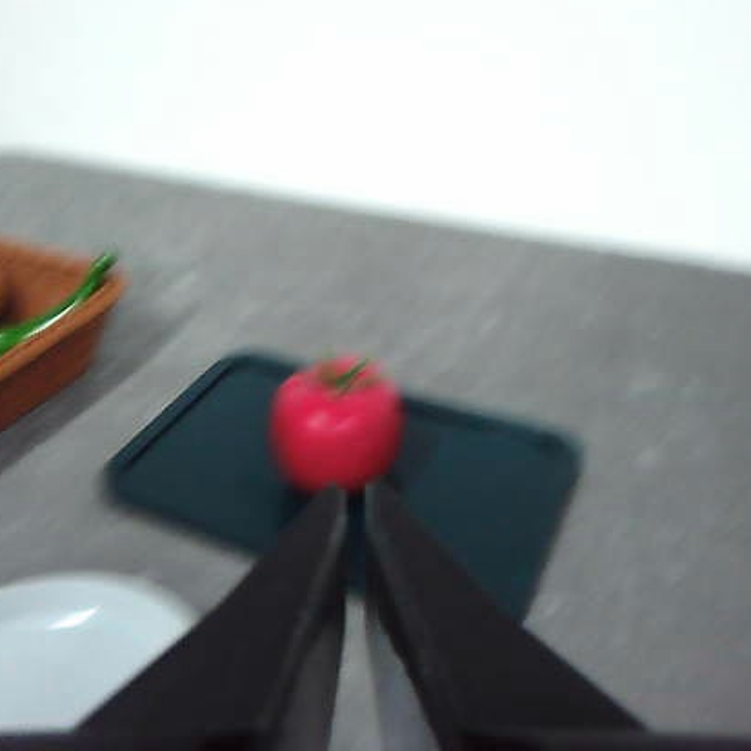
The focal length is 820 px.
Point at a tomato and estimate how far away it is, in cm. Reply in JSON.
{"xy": [333, 420], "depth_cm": 45.2}
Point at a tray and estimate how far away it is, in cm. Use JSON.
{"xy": [482, 488], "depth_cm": 48.9}
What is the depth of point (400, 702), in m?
0.092
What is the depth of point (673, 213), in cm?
72.0
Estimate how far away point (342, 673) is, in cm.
39.3
